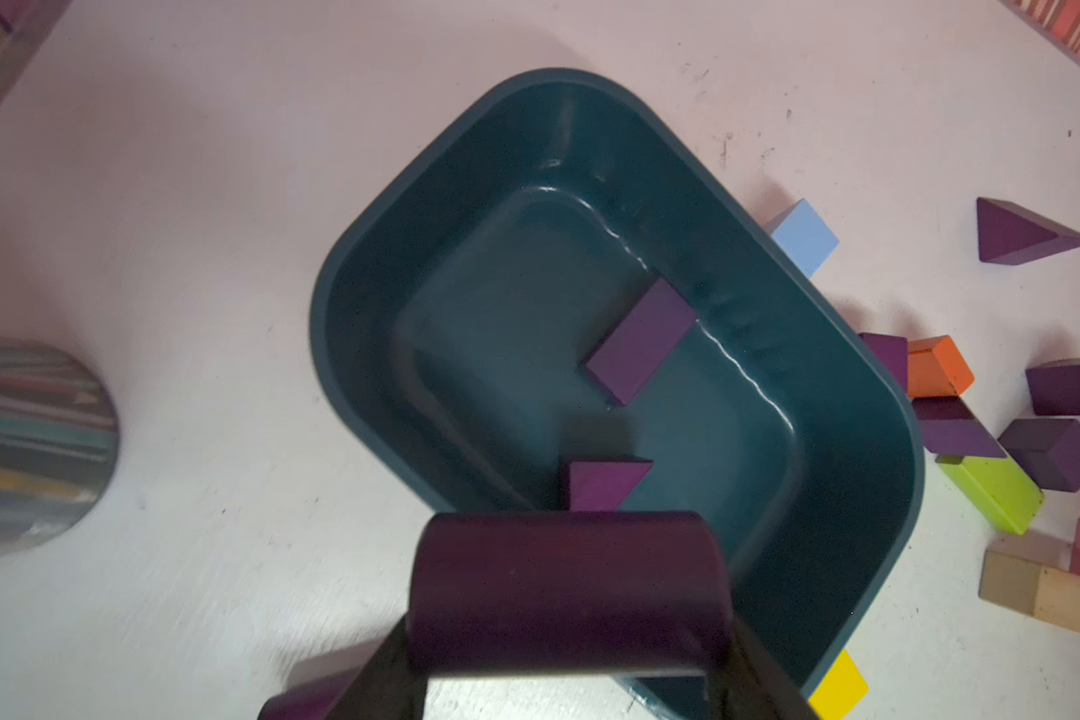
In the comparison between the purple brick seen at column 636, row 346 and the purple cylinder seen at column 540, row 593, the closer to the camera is the purple cylinder.
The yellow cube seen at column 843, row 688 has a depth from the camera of 0.22 meters.
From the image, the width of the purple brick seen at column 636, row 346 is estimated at 0.03 meters.
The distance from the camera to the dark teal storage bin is 0.23 meters.
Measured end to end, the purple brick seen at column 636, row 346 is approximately 0.06 meters.
